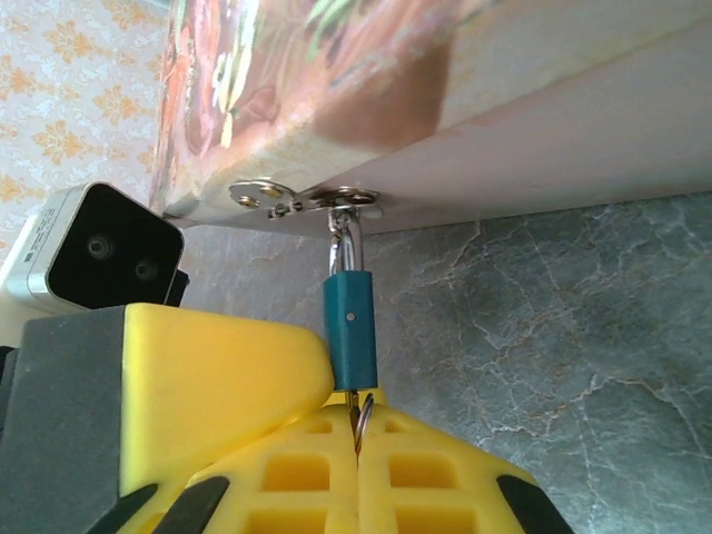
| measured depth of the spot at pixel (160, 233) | 16.4 cm |
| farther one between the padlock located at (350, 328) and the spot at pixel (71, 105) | The spot at pixel (71, 105) |
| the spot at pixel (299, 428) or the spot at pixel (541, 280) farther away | The spot at pixel (541, 280) |
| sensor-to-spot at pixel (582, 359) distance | 11.0 cm |
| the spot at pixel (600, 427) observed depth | 10.5 cm |
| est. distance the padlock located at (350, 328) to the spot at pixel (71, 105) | 67.8 cm |
